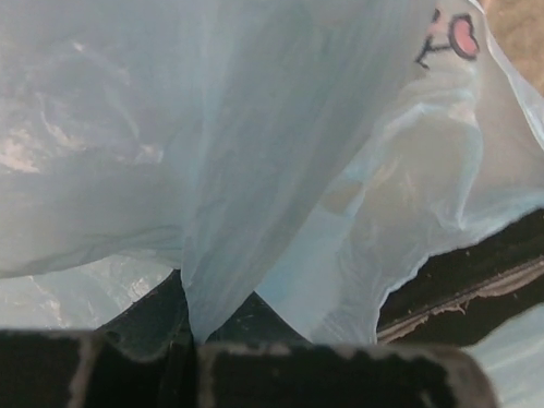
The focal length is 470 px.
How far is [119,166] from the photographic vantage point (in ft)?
0.782

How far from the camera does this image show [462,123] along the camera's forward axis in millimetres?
246

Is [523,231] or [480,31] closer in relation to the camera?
[480,31]

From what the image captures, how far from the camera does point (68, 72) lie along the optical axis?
0.224 m

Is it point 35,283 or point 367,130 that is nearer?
point 367,130

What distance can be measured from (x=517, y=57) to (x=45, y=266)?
1.024 feet

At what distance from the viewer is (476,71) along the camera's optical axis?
243mm

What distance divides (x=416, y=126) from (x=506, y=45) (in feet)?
0.356

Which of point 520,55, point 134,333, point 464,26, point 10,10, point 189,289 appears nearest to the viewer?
point 134,333

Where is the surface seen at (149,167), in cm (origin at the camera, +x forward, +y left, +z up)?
(23.9, 6.3, 1.9)

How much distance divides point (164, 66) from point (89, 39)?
0.038m

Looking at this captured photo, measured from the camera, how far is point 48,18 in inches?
8.47

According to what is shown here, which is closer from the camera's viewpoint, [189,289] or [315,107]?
[189,289]

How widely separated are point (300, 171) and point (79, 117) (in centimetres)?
11.5

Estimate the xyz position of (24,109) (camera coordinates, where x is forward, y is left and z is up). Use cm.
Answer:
(22.4, 12.4, 4.7)

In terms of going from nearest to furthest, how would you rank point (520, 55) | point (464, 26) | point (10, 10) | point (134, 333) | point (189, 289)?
point (134, 333)
point (189, 289)
point (10, 10)
point (464, 26)
point (520, 55)

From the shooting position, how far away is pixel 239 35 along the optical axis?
0.230m

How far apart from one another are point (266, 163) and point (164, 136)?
59 mm

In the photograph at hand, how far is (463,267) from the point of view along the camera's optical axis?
1.115 ft

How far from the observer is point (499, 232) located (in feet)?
1.121

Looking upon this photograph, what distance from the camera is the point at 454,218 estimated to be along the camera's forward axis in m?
0.260

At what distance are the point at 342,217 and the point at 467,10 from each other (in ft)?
0.389

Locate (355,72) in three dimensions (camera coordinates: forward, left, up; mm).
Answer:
(232, -40, 64)
